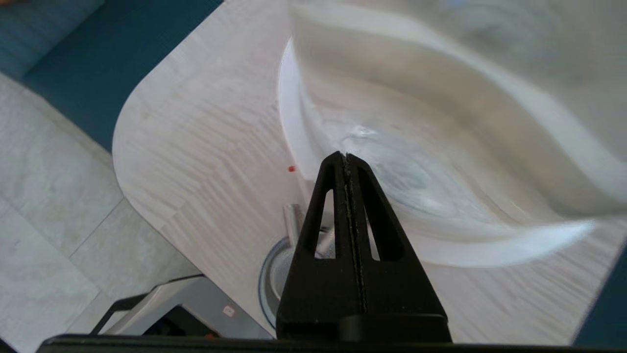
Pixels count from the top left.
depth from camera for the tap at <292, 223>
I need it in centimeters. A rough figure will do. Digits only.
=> 38
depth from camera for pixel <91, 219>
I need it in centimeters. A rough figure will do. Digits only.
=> 127
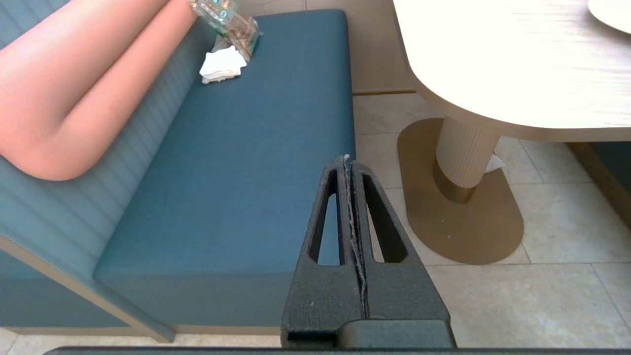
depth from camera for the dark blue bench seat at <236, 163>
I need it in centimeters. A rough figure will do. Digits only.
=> 74
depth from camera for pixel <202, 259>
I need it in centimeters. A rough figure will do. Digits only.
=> 58
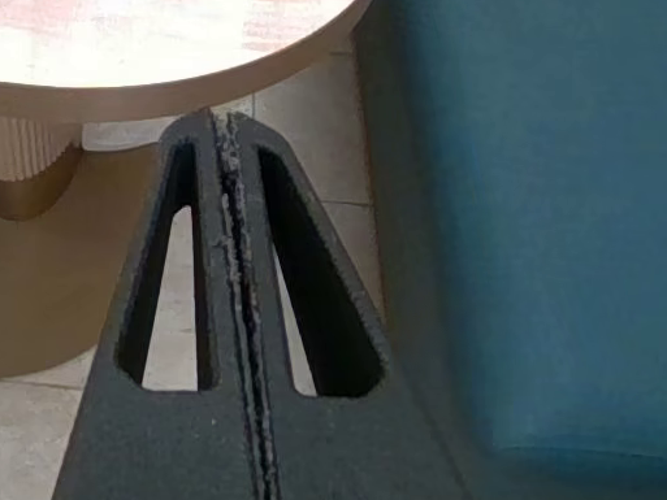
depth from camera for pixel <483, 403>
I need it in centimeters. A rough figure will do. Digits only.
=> 62
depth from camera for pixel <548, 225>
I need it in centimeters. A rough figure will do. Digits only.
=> 67
